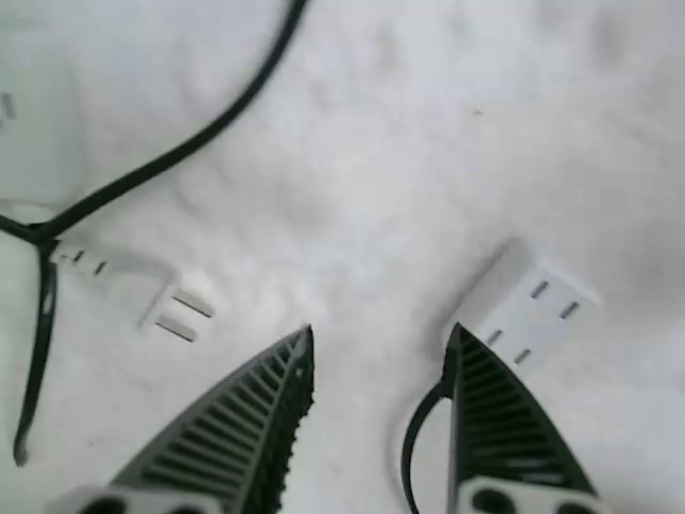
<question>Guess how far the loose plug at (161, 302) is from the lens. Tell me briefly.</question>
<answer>The camera is separated from the loose plug at (161, 302) by 17.5cm.</answer>
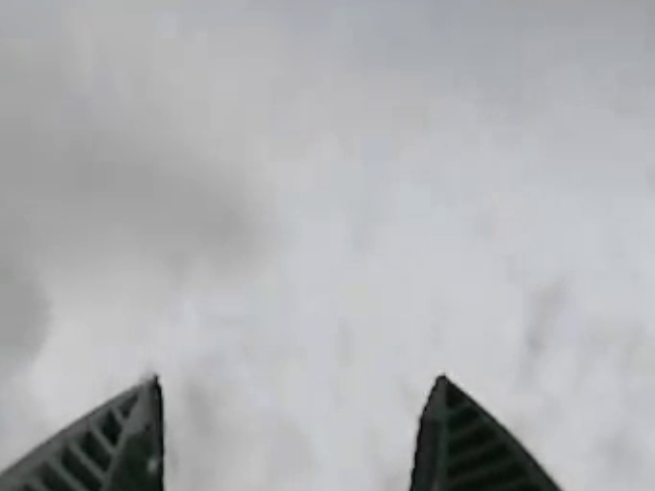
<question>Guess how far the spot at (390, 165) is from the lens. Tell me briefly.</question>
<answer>The camera is separated from the spot at (390, 165) by 14.5cm.</answer>
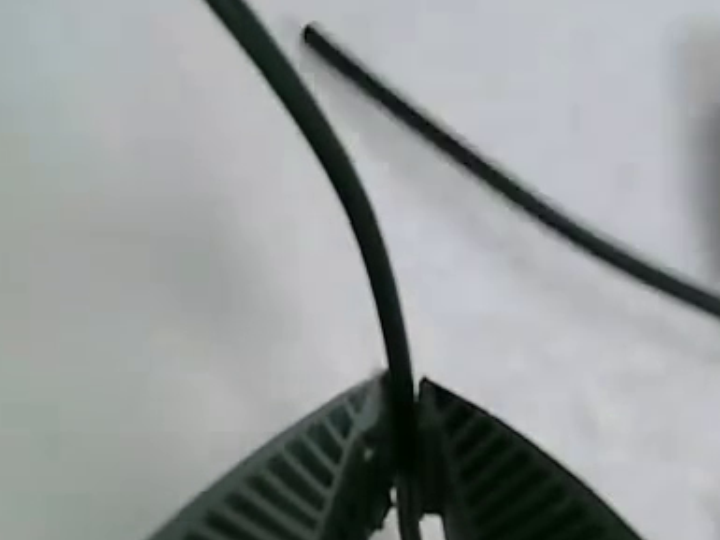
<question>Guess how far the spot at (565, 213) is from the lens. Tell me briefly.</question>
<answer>The camera is separated from the spot at (565, 213) by 15.9cm.</answer>
